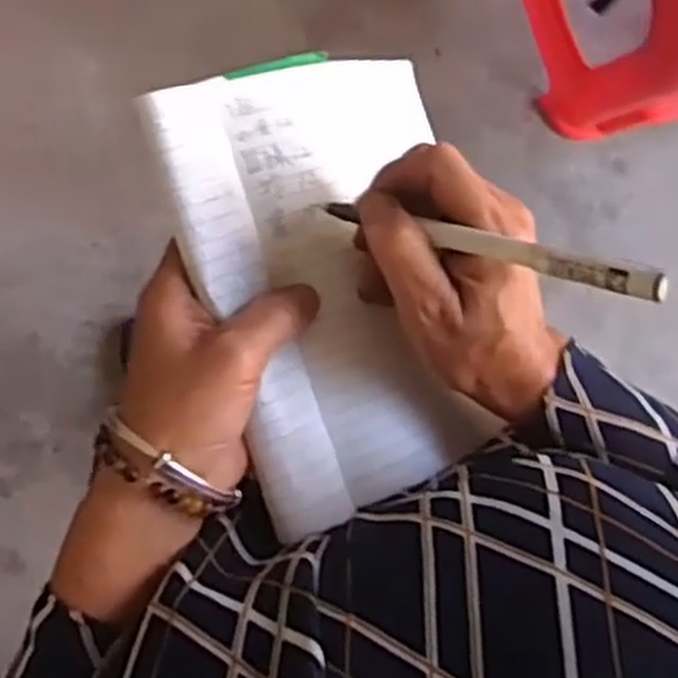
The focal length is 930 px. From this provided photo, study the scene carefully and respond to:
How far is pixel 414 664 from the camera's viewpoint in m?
0.305

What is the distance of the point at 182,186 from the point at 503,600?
0.201 metres

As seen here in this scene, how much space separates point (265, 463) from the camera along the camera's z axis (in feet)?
1.299

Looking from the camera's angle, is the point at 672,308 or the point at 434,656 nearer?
the point at 434,656

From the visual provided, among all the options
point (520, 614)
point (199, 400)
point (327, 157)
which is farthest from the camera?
point (327, 157)

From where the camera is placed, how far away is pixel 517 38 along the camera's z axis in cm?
137.7

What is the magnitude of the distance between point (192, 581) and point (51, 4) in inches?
47.10

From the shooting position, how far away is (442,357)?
38.5 centimetres

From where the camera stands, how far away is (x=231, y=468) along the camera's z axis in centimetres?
38.5

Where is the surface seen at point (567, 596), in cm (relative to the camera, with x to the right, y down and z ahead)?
(7.3, 8.2, 30.5)

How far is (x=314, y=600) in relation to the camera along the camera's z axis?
1.086 ft

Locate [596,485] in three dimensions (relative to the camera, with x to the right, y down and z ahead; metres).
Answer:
(0.094, 0.053, 0.346)

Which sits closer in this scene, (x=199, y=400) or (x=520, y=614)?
(x=520, y=614)

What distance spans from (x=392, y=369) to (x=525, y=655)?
0.159m

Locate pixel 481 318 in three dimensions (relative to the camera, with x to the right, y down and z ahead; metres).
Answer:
(0.057, -0.009, 0.372)

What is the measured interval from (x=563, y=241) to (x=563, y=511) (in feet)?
4.010

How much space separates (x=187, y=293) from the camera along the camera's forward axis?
383 millimetres

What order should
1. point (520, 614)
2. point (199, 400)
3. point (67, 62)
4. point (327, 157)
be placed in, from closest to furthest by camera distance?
point (520, 614) → point (199, 400) → point (327, 157) → point (67, 62)

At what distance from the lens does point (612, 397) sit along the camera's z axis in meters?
0.422

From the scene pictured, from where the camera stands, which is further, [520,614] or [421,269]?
[421,269]

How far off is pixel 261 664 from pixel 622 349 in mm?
1241

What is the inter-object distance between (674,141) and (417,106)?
40.20 inches

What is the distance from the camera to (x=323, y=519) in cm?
39.9
